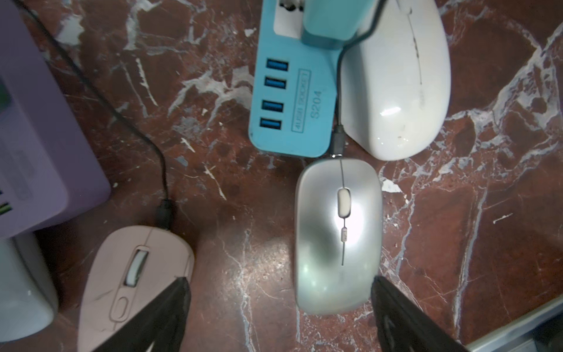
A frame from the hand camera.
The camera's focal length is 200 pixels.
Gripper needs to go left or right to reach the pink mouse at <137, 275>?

Left

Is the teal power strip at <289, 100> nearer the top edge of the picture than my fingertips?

Yes

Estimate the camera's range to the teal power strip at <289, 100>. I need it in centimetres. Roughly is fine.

12 centimetres

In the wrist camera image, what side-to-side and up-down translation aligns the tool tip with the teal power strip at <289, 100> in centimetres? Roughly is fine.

Right 1 centimetre and up 7 centimetres

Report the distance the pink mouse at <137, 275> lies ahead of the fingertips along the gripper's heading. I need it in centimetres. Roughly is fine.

2 centimetres

